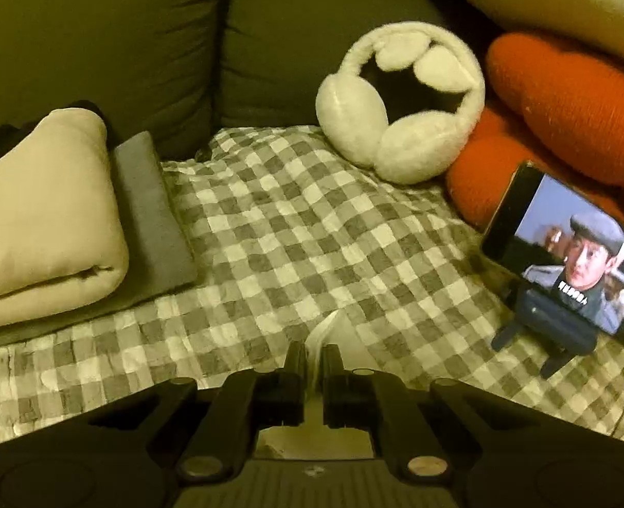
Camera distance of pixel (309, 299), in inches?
around 10.8 in

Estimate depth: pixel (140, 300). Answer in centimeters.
around 24.2 cm

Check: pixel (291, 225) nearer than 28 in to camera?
yes

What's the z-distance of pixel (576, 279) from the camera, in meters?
around 0.227 m

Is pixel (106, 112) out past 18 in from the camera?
no

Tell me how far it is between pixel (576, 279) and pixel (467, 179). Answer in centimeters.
around 15.6 cm

